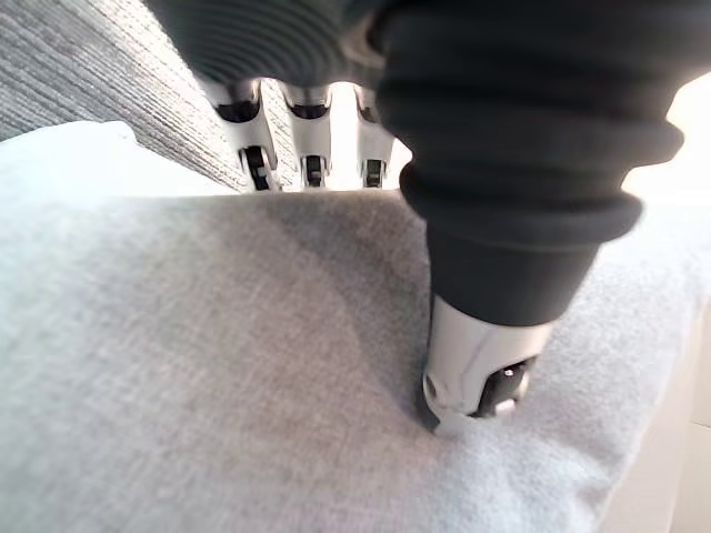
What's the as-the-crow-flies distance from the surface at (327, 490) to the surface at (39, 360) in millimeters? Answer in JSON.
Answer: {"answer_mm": 83}
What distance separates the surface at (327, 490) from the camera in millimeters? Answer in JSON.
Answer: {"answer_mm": 91}
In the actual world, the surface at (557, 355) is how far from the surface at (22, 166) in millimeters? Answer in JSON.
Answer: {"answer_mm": 194}
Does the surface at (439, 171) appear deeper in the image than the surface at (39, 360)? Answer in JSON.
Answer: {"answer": false}
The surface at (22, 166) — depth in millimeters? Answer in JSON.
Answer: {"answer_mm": 113}
